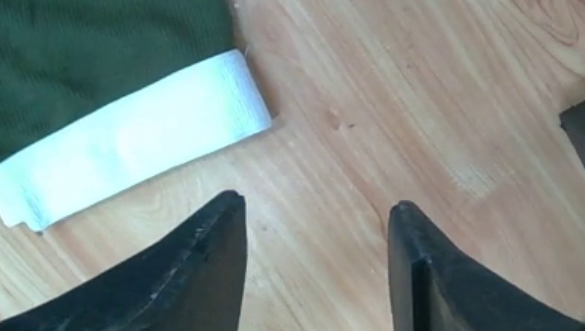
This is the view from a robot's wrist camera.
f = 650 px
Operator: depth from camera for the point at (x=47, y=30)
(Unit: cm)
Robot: The camera is 28.1 centimeters from the point at (x=47, y=30).
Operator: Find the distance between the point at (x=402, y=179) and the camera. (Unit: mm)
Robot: About 284 millimeters from the camera.
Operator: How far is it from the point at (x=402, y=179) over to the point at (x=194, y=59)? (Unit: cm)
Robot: About 10.3 centimeters apart.
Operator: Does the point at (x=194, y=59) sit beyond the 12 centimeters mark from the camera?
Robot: Yes
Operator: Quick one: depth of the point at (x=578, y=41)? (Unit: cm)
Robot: That's 25.8 centimeters.
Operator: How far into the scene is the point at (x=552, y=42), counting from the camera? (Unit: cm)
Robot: Looks like 25.9 centimeters.
